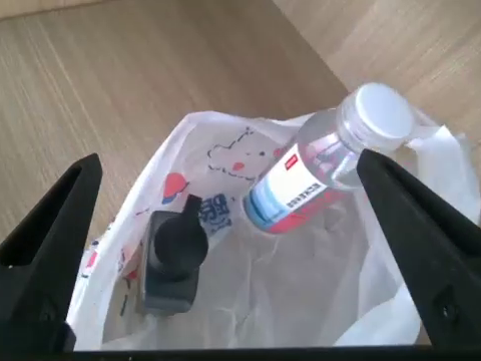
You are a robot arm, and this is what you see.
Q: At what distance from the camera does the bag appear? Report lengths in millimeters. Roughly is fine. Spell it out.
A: Three hundred seven millimetres
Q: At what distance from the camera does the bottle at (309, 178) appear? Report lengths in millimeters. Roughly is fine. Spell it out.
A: Two hundred three millimetres
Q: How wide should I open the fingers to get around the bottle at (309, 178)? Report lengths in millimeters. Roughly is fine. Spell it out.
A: Forty-eight millimetres
